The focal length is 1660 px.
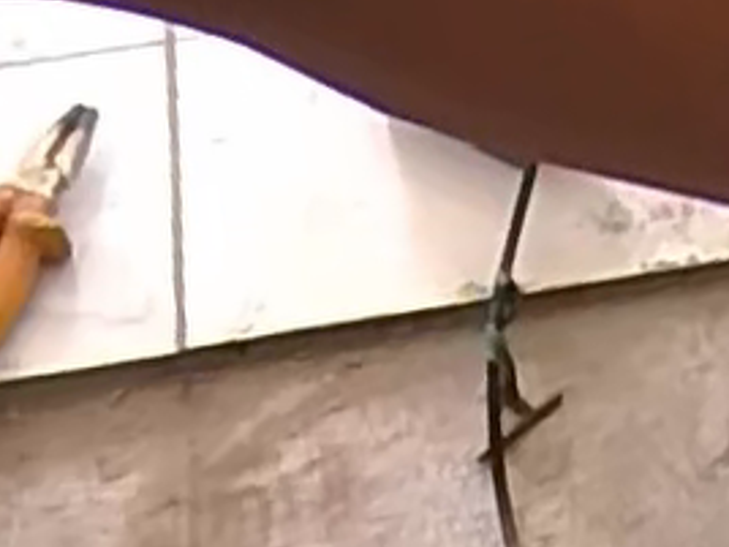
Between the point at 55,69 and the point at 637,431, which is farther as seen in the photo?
the point at 55,69

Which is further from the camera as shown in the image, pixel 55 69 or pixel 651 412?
pixel 55 69

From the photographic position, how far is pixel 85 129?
92.4cm

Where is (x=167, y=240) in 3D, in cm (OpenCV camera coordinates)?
(-10.2, -1.8, 89.6)

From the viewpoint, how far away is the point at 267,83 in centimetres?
88.7

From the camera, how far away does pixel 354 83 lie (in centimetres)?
30.1

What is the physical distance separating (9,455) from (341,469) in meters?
0.16

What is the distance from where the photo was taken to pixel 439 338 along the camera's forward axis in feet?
2.76

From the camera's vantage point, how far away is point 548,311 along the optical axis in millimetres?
840

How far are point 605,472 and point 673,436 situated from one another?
3.8 cm

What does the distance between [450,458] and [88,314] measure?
0.21 meters

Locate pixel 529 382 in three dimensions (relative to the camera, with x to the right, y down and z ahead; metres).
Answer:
(0.082, 0.054, 0.824)

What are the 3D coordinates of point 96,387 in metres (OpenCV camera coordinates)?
(-0.132, 0.057, 0.859)

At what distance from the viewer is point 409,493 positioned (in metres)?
0.80

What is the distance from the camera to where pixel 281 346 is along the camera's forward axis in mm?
855

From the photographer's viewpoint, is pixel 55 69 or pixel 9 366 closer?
pixel 9 366

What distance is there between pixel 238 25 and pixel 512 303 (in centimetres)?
55.1

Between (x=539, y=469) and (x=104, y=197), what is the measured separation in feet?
0.93

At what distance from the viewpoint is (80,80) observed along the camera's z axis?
3.226 feet

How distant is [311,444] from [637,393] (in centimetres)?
16.1

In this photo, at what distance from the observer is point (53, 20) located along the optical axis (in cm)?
96.7
